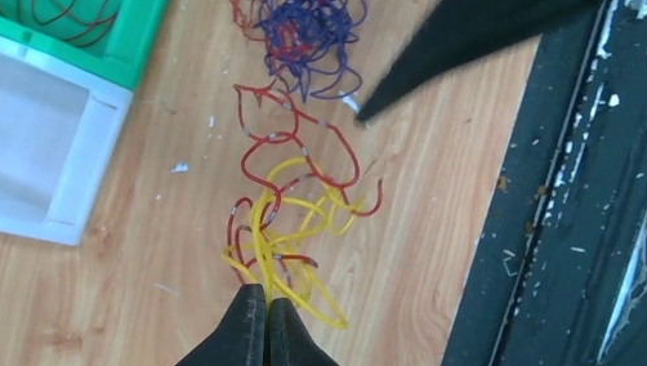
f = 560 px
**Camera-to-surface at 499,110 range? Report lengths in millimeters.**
409

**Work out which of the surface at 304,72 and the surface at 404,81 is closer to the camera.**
surface at 404,81

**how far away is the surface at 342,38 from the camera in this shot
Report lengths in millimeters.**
417

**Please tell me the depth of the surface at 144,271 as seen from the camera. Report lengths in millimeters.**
417

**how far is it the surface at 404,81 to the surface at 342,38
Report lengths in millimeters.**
263

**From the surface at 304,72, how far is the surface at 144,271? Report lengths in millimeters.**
193

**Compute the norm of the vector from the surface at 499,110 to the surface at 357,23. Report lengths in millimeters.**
118

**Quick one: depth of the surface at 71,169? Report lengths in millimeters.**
377

